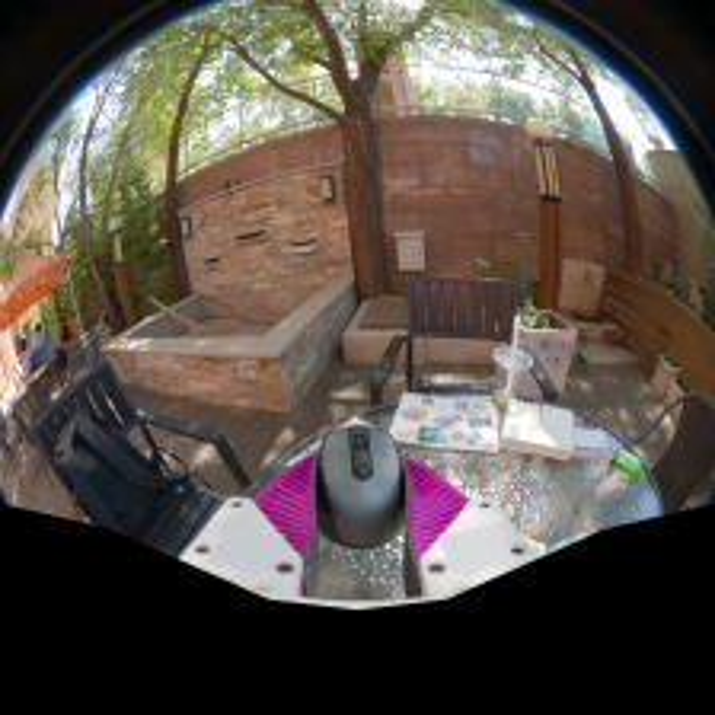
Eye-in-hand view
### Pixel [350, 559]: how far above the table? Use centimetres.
about 0.0 cm

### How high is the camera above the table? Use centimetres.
about 36.5 cm

